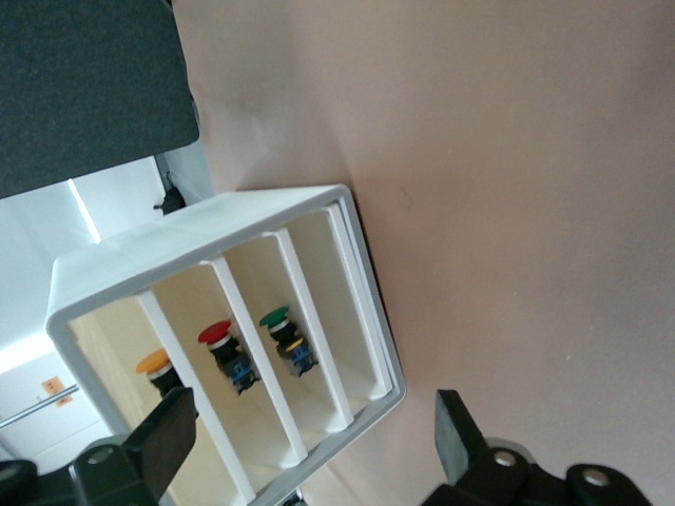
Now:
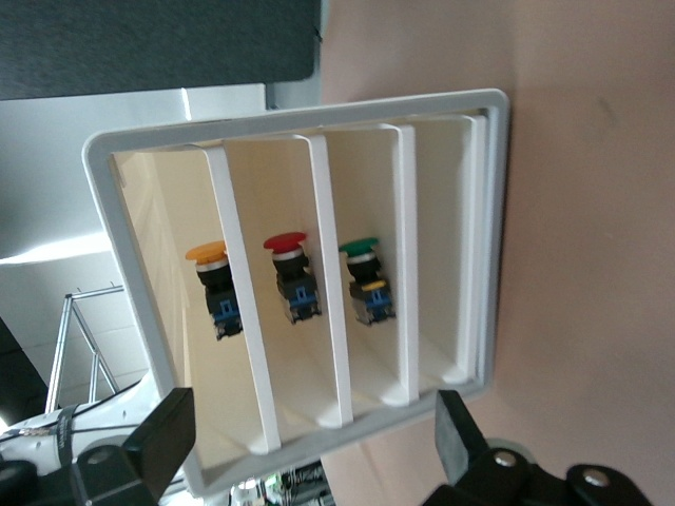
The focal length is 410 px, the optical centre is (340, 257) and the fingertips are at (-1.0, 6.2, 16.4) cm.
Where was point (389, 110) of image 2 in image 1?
[265, 225]
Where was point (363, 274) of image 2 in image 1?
[284, 337]
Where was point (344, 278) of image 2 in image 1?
[269, 347]
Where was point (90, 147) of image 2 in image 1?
[50, 321]
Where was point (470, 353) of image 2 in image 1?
[383, 371]
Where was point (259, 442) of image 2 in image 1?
[237, 500]
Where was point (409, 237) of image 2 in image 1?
[308, 304]
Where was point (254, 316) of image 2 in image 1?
[205, 399]
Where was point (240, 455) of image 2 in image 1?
out of view
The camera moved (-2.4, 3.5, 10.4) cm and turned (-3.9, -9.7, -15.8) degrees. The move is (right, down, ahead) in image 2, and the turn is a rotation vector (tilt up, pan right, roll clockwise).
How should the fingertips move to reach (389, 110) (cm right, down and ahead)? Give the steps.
In image 1: (265, 225)
Lens distortion: small
With the camera's turn undone = (265, 225) rotated by (3.9, 9.7, 15.8) degrees = (349, 188)
Parallax in y = 188 - 110 = 78 px
Pixels from centre = 188 - 257 = -69 px
Depth = (focal length * move down - pixels from centre * move ahead) / parallax = (410 * 3.5 - (-69) * 10.4) / 78 = (1435 - (-717.6)) / 78 = 2152.6 / 78 = 27.6 cm
Right of the camera = (x - centre x) * depth / focal length = (389 - 340) * 27.6 / 410 = 3.3 cm
Down from the camera = (y - centre y) * depth / focal length = (110 - 257) * 27.6 / 410 = -9.9 cm
From the fingertips = (right, down, depth) - fingertips = (3.3, -9.9, 27.6) - (-1.0, 6.2, 16.4) = (4.3, -16.1, 11.2) cm
Between the fingers? no
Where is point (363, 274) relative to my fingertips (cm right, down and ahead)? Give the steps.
In image 1: (284, 337)
Lens distortion: small
With the camera's turn undone = (284, 337) rotated by (3.9, 9.7, 15.8) degrees = (338, 299)
Parallax in x = 338 - 363 = -25 px
Pixels from centre = 338 - 340 = -2 px
Depth = (focal length * move right - pixels from centre * move ahead) / parallax = (410 * (-2.4) - (-2) * 10.4) / (-25) = (-984 - (-20.8)) / (-25) = -963.2 / (-25) = 38.5 cm
Right of the camera = (x - centre x) * depth / focal length = (363 - 340) * 38.5 / 410 = 2.2 cm
Down from the camera = (y - centre y) * depth / focal length = (274 - 257) * 38.5 / 410 = 1.6 cm
From the fingertips = (right, down, depth) - fingertips = (2.2, 1.6, 38.5) - (-1.0, 6.2, 16.4) = (3.2, -4.6, 22.1) cm
Between the fingers? no
